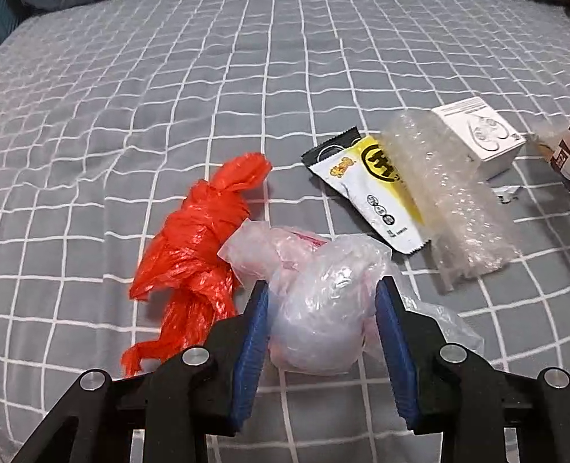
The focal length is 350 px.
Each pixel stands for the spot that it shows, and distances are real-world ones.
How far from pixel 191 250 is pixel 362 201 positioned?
0.426 feet

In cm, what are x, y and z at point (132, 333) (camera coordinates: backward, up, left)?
(-21.4, -6.9, 10.3)

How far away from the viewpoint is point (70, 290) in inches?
9.47

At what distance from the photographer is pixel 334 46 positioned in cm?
42.4

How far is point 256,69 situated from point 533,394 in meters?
0.416

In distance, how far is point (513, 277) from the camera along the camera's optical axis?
217mm

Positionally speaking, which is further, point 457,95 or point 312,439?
point 457,95

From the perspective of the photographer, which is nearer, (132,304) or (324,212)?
(132,304)

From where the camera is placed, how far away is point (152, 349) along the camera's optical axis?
180 millimetres

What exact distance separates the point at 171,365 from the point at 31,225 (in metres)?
0.291

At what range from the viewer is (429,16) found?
51.3 centimetres

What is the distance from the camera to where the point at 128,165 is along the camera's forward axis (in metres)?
0.305

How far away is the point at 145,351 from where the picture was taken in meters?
0.176

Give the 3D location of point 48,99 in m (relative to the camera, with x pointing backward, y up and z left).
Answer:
(-0.402, 0.181, 0.351)

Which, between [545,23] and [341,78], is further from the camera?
[545,23]

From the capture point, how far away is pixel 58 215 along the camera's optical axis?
276 millimetres

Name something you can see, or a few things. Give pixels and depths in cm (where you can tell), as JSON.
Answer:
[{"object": "grey checked bed", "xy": [153, 89], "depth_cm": 37.8}, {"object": "red plastic bag", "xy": [193, 255], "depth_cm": 19.3}, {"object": "small white box", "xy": [483, 135], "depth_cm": 25.9}, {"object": "yellow-and-white wrapper", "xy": [372, 187], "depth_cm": 26.4}, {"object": "crumpled clear plastic bag", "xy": [319, 300]}]

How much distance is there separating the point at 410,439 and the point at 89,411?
0.193m
